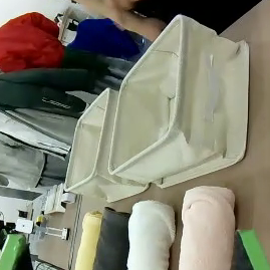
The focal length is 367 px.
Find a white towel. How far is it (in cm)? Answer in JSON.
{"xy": [148, 261], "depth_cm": 60.8}
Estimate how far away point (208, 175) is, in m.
0.614
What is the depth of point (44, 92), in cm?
189.0
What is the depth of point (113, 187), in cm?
85.8
